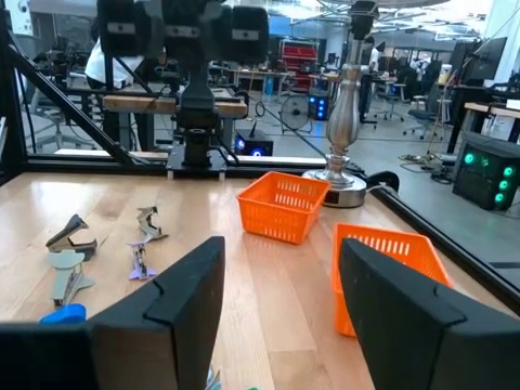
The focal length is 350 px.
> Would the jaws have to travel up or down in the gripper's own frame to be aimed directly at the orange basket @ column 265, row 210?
down
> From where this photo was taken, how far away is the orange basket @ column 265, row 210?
0.494 m
